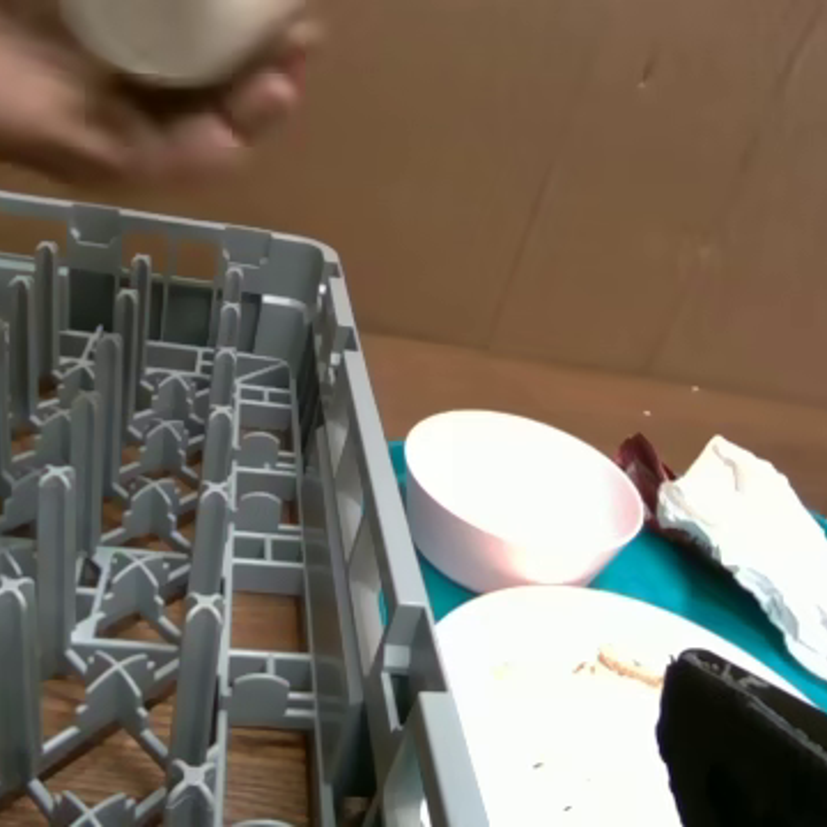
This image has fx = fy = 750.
[request] how much left or right till im lined up with the plate located at (543, 644)
[a] right: 103 mm
[b] left: 103 mm
[reply] a
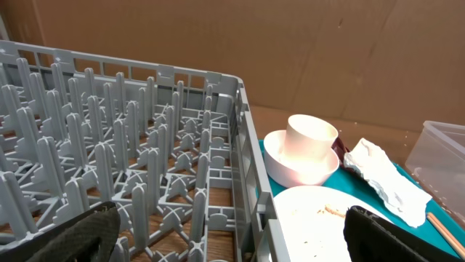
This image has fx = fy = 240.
[request] how much left or right till im lined up with the napkin located at (405, 199)
[a] right: 261 mm
[b] left: 261 mm
[reply] a
